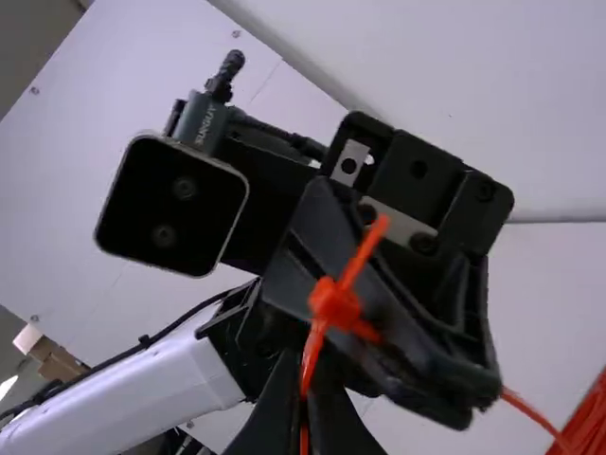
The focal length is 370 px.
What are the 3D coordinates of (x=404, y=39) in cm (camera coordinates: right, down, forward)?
(15.3, -29.2, 56.0)

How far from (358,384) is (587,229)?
616mm

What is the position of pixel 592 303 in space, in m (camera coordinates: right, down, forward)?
(0.387, 0.097, 0.494)

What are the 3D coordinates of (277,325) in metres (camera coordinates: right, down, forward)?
(-0.010, 0.035, 0.140)

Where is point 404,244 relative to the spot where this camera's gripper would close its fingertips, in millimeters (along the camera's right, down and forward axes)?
(33, -31, 29)

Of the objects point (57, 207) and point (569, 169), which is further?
point (57, 207)

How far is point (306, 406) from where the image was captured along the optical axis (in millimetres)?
71

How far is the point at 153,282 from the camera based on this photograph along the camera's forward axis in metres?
0.79

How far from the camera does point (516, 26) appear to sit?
0.42 metres

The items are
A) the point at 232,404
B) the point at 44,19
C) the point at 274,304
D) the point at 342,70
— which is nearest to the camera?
the point at 274,304

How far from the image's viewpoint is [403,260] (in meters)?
0.12

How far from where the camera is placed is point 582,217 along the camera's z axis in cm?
63.6

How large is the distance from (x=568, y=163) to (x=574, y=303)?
0.677 feet

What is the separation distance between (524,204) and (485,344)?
775 mm

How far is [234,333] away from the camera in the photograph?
216mm

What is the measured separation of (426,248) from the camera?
0.405 feet

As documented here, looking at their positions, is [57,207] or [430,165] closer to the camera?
[430,165]

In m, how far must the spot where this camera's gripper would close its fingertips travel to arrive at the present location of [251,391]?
0.14

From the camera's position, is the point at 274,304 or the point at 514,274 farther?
the point at 514,274

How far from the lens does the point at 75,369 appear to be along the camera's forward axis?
8.287 ft

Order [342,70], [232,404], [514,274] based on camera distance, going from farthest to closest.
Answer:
[342,70] → [514,274] → [232,404]

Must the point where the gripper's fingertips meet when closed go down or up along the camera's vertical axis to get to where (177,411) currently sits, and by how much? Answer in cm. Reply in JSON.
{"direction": "down", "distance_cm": 8.0}

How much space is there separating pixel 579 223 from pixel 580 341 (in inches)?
9.28

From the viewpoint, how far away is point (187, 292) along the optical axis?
79.3 centimetres

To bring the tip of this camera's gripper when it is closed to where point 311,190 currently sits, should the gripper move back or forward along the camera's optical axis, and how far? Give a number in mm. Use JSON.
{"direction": "forward", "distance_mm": 31}

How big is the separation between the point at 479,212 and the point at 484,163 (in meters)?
0.65

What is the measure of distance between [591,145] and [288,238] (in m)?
0.54
